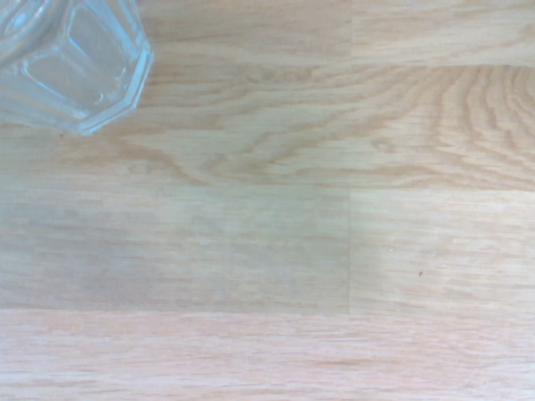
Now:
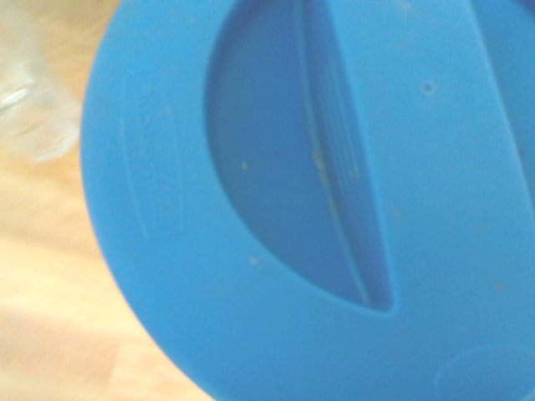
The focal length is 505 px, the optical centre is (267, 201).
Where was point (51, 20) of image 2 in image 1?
out of view
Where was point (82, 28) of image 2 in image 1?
out of view
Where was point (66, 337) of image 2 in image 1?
out of view
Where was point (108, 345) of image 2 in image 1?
out of view
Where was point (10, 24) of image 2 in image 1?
out of view
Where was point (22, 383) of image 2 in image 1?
out of view
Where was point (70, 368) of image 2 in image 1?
out of view
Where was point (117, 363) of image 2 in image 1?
out of view
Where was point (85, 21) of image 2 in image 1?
out of view
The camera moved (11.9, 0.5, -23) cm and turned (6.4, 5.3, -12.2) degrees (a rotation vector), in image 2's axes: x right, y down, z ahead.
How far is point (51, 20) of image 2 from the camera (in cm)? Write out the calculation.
Match in image 1: out of view, so can't triangulate
Depth: about 45.5 cm
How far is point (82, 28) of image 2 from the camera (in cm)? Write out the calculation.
Match in image 1: out of view, so can't triangulate
Depth: about 45.8 cm
